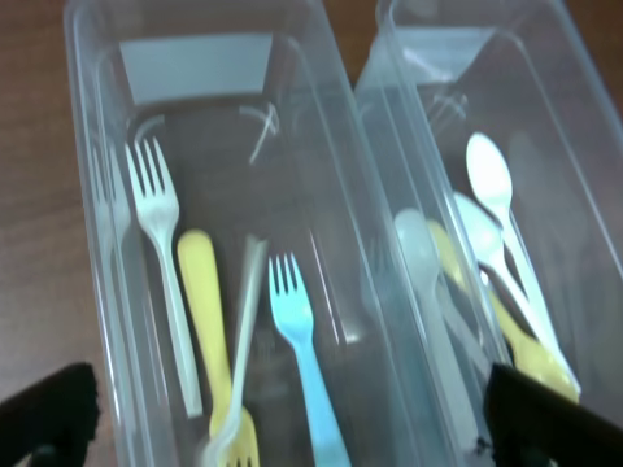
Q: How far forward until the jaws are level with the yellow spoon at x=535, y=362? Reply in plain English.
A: Looking down the gripper's axis, the fingertips are behind the yellow spoon at x=535, y=362 by 149 mm.
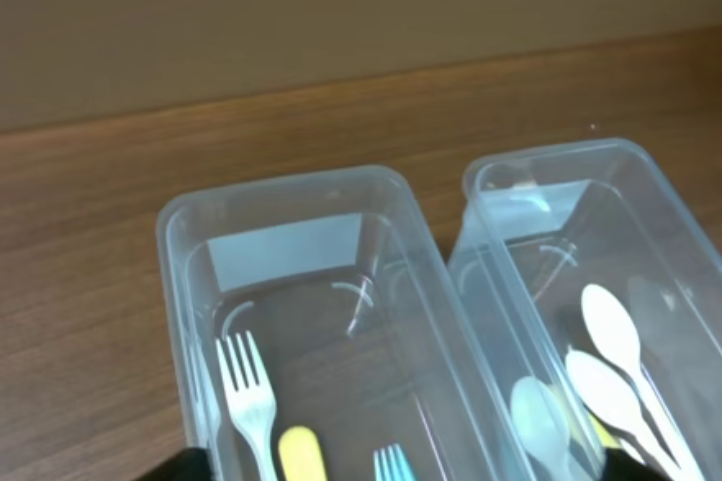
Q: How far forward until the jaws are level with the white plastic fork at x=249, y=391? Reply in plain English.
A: Looking down the gripper's axis, the fingertips are behind the white plastic fork at x=249, y=391 by 183 mm.
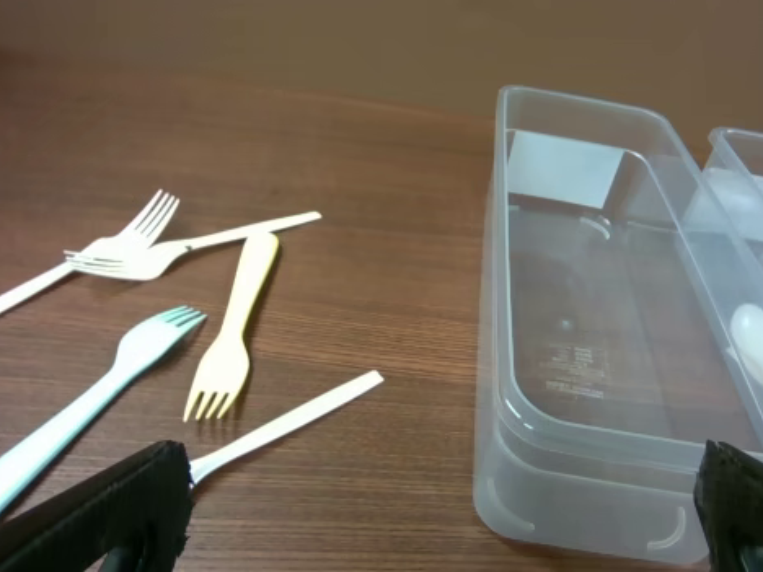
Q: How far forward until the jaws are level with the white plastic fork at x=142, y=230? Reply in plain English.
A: Looking down the gripper's axis, the fingertips are behind the white plastic fork at x=142, y=230 by 265 mm.
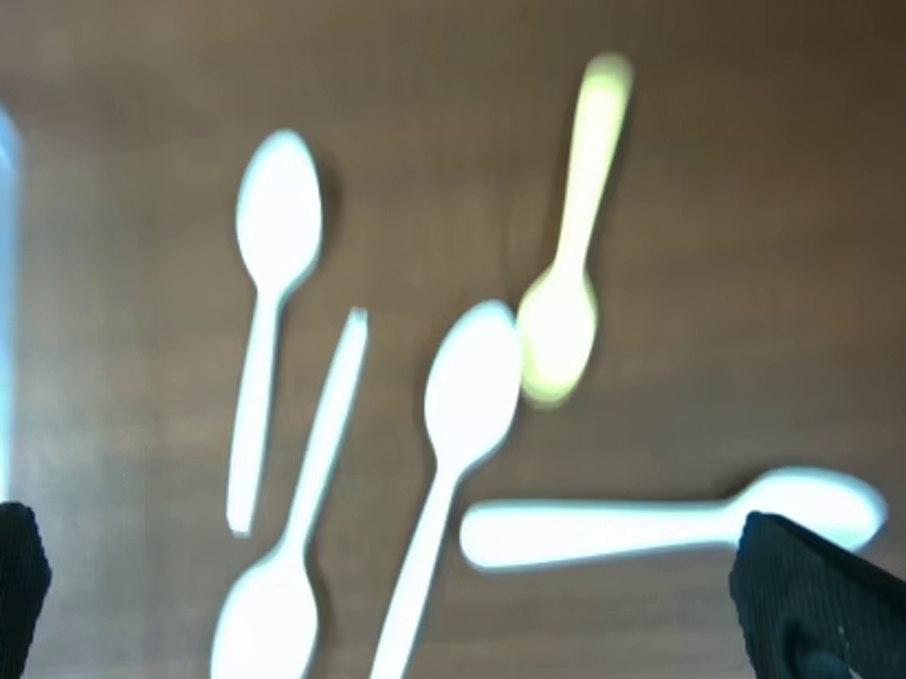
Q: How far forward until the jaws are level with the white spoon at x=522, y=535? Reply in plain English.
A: Looking down the gripper's axis, the fingertips are behind the white spoon at x=522, y=535 by 149 mm.
